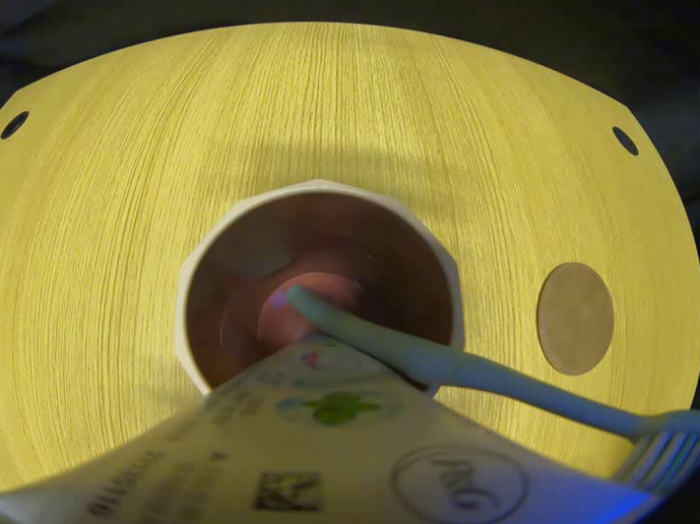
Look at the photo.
The camera sees point (527,104) at a depth of thirty-two centimetres.
The camera sees point (136,159) at a depth of twenty-four centimetres.
The camera sees point (419,118) at a depth of twenty-eight centimetres.
The camera sees point (558,235) at a depth of twenty-six centimetres.
The camera sees point (517,267) at a depth of twenty-four centimetres.
